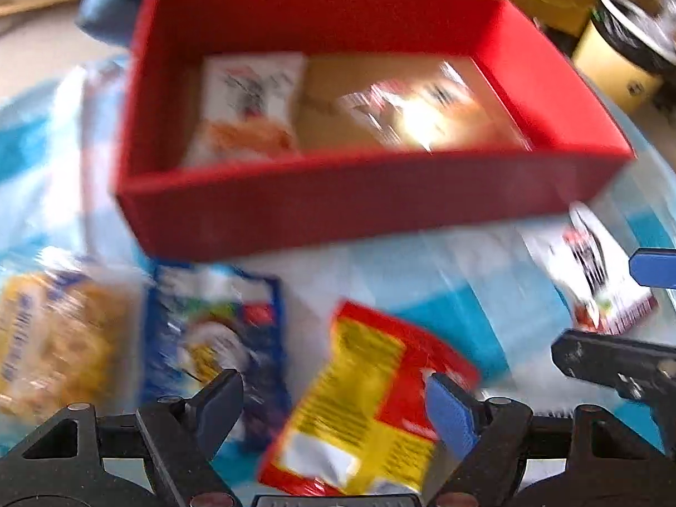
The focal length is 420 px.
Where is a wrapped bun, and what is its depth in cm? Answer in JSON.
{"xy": [422, 112], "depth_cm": 22.2}
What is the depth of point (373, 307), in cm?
21.2
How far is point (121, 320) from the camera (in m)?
0.175
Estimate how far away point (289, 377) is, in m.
0.192
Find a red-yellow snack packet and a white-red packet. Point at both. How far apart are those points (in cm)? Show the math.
Red-yellow snack packet: at (366, 410), depth ~ 17.2 cm
White-red packet: at (594, 271), depth ~ 22.2 cm
Offset across the image ~ 15.9 cm
Depth offset = 22.2 - 17.2 = 5.0 cm
Total distance = sqrt(offset across the image**2 + depth offset**2) = sqrt(15.9**2 + 5.0**2) = 16.7 cm
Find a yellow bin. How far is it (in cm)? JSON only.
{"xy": [628, 48], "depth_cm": 62.5}
